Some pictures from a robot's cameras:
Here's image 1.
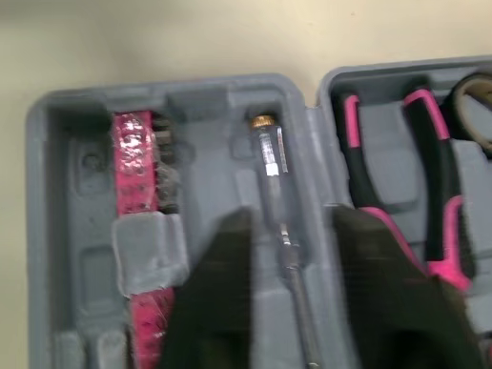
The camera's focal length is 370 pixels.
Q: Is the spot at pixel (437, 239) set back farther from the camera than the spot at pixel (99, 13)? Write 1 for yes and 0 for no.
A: 0
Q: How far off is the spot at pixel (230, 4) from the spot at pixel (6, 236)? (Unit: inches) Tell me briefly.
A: roughly 6.3 inches
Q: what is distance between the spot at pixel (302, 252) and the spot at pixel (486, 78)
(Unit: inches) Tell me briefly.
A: About 5.3 inches.
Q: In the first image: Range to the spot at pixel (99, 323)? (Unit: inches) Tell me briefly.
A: Close to 5.9 inches.
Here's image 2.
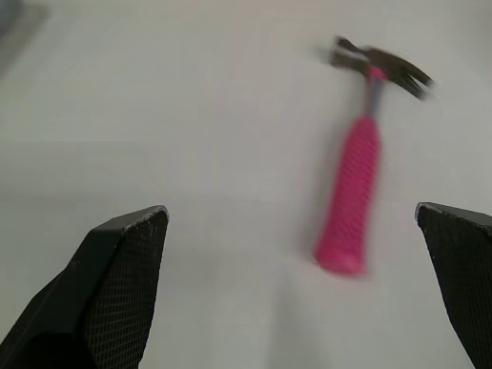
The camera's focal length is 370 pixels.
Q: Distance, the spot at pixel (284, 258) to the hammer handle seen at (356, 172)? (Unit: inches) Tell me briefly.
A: Around 2.4 inches.
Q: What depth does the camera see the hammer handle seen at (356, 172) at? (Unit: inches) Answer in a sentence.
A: The hammer handle seen at (356, 172) sits about 7.6 inches away.
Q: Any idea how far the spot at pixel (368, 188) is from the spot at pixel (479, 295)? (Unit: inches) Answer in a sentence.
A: That's roughly 4.7 inches.
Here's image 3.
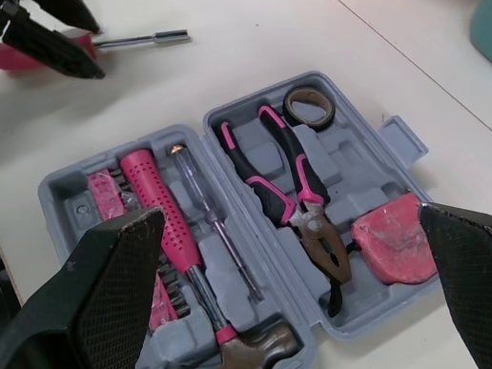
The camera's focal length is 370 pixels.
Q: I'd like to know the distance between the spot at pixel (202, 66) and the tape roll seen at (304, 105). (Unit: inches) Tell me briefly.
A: Looks like 4.1 inches.
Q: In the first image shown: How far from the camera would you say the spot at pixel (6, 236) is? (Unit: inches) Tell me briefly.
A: About 6.5 inches from the camera.
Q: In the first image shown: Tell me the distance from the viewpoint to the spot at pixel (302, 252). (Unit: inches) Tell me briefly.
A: Depth: 6.3 inches.
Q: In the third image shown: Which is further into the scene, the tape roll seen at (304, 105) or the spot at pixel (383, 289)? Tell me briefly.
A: The tape roll seen at (304, 105).
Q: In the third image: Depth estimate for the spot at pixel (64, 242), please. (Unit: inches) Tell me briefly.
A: Looks like 9.9 inches.
